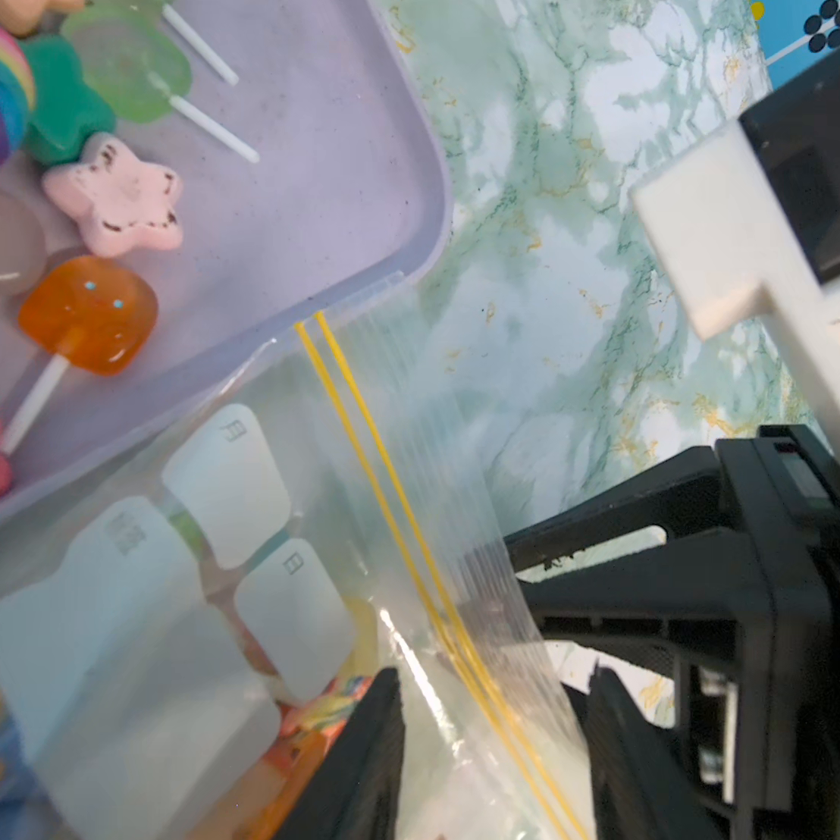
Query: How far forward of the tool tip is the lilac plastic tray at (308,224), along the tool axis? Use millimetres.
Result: I'd say 89 mm.
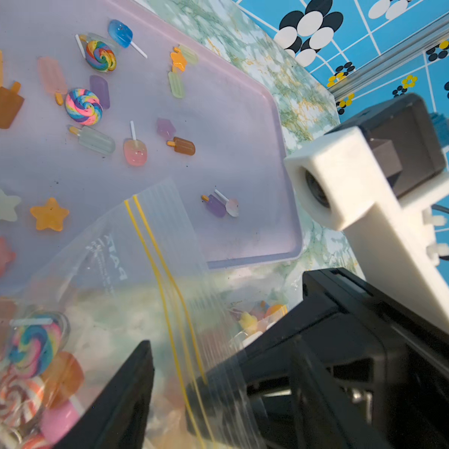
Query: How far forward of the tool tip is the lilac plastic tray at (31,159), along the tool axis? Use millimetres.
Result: I'd say 115 mm.
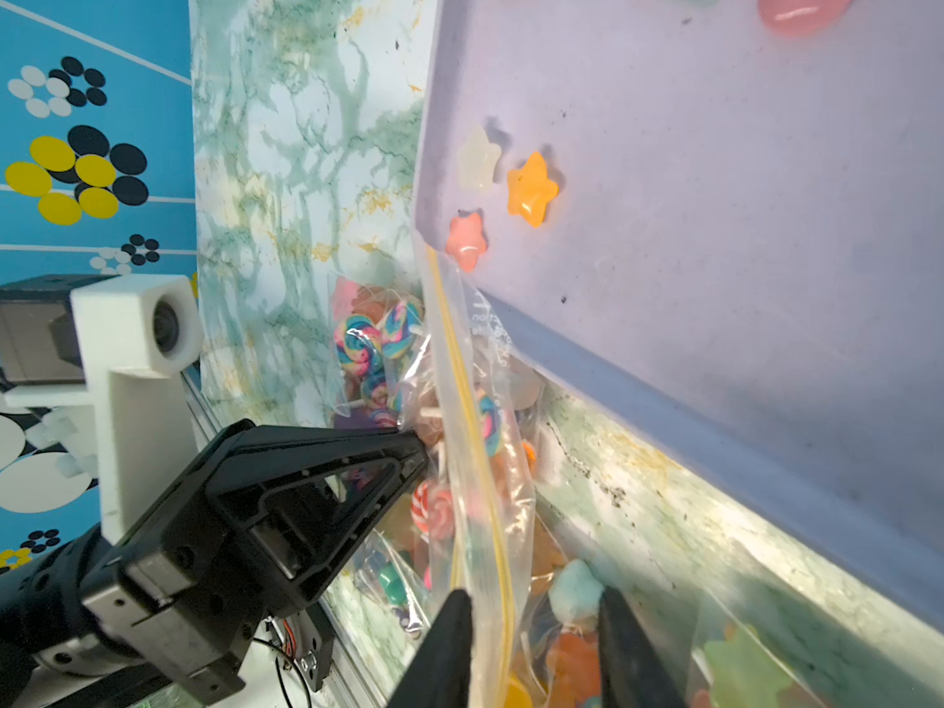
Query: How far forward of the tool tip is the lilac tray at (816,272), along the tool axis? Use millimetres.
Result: I'd say 41 mm.
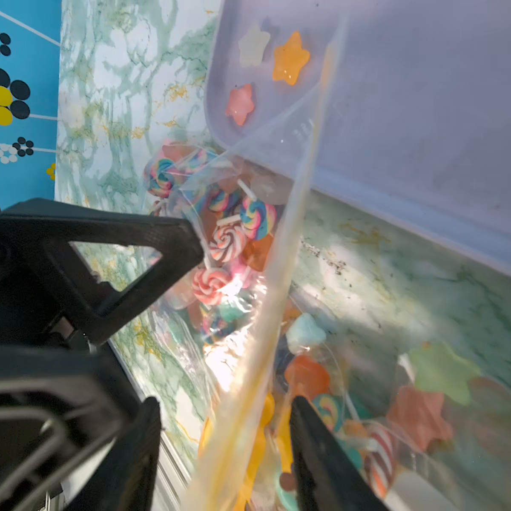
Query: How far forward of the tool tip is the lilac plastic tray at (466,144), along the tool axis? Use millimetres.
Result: I'd say 50 mm.
